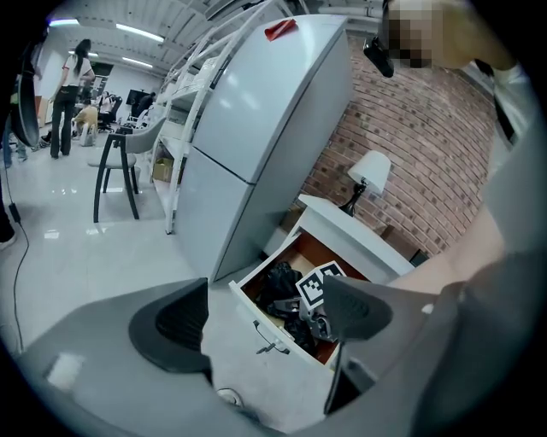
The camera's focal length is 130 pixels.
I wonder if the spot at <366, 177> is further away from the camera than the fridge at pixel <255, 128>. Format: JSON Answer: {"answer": true}
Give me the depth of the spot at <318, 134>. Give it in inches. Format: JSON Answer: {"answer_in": 22.8}
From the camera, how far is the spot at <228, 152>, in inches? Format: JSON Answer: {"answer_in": 17.4}
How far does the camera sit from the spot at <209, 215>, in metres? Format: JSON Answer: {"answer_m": 0.548}
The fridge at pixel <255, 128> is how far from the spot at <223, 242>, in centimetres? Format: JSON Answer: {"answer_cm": 45.6}
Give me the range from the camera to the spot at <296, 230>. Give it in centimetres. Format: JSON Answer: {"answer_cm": 41.4}
